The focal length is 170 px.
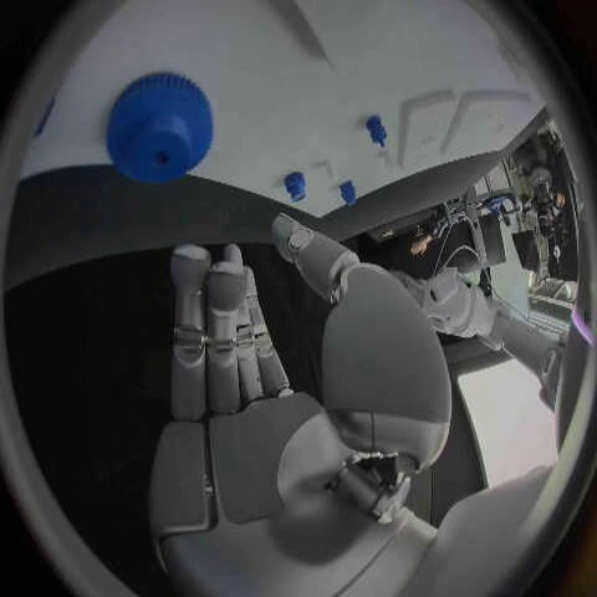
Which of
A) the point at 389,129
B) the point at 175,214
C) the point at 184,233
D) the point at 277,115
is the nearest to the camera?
the point at 277,115

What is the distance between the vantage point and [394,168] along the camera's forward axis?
0.186 m

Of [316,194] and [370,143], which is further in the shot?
[316,194]

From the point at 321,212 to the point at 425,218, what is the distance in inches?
60.21

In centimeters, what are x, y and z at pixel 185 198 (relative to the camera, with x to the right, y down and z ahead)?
(-10.7, -7.9, 13.5)

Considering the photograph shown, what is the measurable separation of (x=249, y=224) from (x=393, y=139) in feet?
0.740

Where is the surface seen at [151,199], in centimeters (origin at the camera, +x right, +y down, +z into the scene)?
(-12.9, -7.1, 10.9)

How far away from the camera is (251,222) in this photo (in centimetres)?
25.6

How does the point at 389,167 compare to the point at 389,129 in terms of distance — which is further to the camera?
the point at 389,167

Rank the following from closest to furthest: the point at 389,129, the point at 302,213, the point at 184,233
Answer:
the point at 389,129 → the point at 184,233 → the point at 302,213

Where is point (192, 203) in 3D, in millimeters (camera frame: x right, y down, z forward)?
(-107, -79, 147)

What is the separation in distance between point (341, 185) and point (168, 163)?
20.7 centimetres

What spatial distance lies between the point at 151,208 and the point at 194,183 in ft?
0.168

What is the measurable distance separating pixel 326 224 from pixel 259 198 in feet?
0.808

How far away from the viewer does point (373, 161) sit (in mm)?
163

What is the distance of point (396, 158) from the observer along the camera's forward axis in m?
0.162

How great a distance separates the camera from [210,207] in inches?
6.67

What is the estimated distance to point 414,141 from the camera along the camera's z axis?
0.393 ft

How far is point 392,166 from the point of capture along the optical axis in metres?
0.179

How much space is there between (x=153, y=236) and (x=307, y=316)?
2.964 feet

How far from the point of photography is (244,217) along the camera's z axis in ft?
0.747

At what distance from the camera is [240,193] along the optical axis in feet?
0.550

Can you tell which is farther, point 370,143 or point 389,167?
point 389,167
